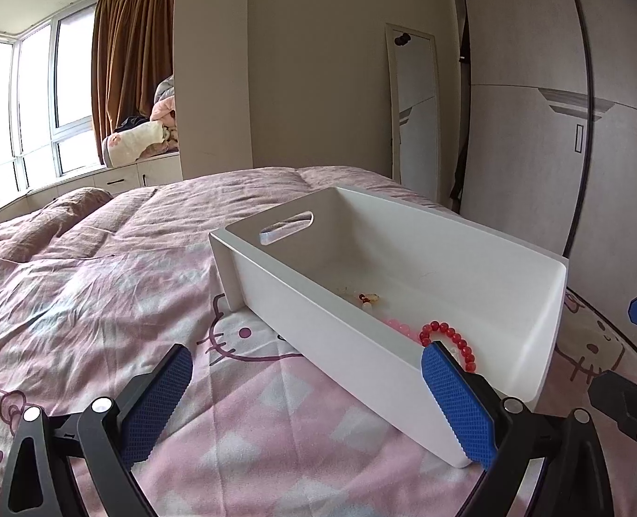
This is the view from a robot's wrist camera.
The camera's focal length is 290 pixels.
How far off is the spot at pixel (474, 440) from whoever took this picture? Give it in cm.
About 6.5 centimetres from the camera.

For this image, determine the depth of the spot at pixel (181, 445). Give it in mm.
Maybe 171 millimetres.

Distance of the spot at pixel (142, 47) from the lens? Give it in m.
Around 1.447 metres.

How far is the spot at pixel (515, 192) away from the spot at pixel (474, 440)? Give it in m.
About 1.733 metres.

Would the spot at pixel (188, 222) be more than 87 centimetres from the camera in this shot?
No

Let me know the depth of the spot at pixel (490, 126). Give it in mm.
Approximately 1408 millimetres.

